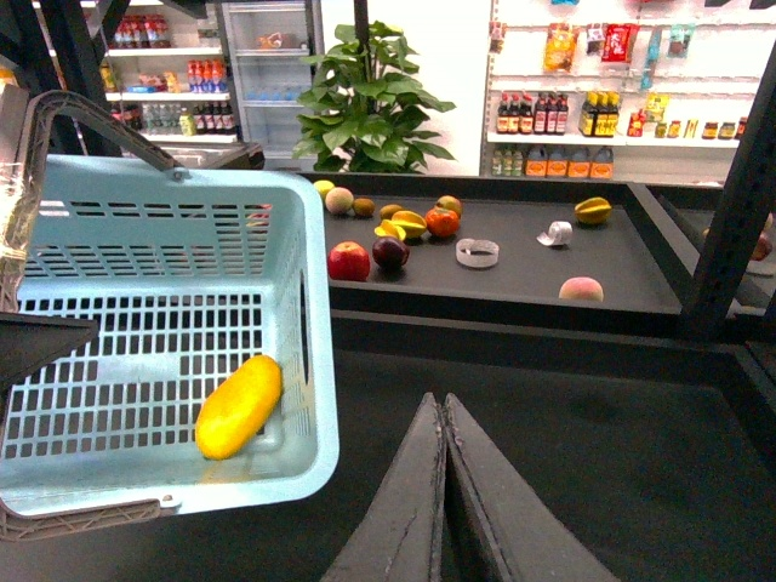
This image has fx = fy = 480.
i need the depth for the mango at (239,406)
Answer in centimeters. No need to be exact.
Roughly 51 cm.
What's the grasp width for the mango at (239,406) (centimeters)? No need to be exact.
Roughly 7 cm.
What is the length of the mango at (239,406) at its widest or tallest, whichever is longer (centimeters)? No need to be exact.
Roughly 12 cm.
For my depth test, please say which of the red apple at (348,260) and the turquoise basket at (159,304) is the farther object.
The red apple.
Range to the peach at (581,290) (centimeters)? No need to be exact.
Roughly 92 cm.
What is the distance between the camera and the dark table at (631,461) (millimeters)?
Roughly 631 mm.
